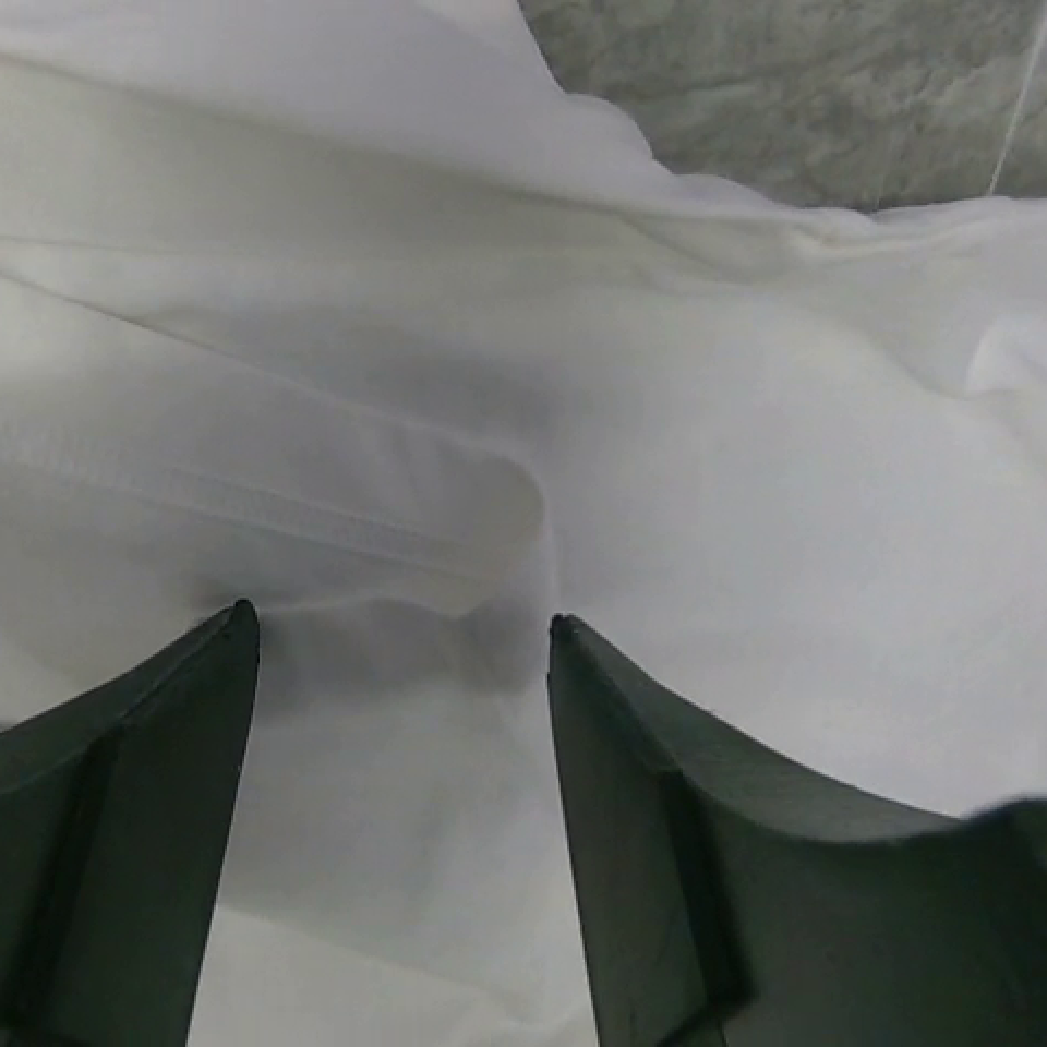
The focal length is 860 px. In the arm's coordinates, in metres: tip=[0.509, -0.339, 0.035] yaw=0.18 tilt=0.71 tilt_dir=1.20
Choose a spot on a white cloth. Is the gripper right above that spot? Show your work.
White cloth: at (160, 310)
Where the gripper would land: (372, 600)
Gap right in the picture ≈ -0.035 m
Gap up in the picture ≈ 0.054 m
Picture right, in the arm's axes = (cos(yaw), sin(yaw)) = (cos(0.18), sin(0.18)) = (0.984, 0.179)
Picture up, in the arm's axes = (-sin(yaw), cos(yaw)) = (-0.179, 0.984)
Move = gap right · picture right + gap up · picture up = -0.035 · (0.984, 0.179) + 0.054 · (-0.179, 0.984) = (-0.044, 0.047) m
New position = tip + move = (0.509, -0.339) + (-0.044, 0.047) = (0.465, -0.292) m
Length of the move = √((-0.044)² + 0.047²) = 0.064 m
Lined up (within 0.02 m)? 0.064 ≥ 0.02, so no
